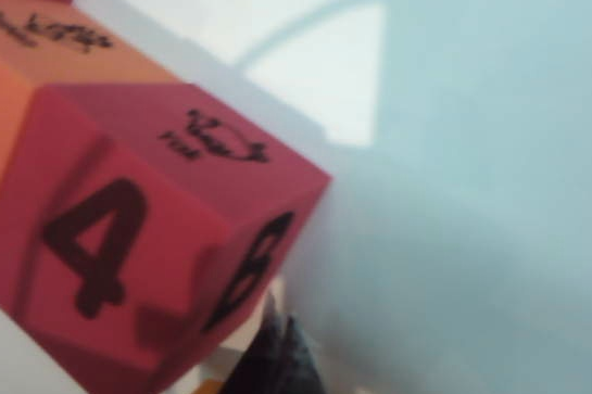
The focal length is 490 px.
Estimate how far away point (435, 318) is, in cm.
12.5
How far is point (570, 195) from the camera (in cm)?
11.1
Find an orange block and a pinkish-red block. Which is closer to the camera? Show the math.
Orange block: at (35, 43), depth ≈ 11.2 cm
Pinkish-red block: at (149, 212), depth ≈ 8.9 cm
Compare the depths: 8.9 < 11.2
Closer to the camera: pinkish-red block
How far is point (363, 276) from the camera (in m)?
0.13
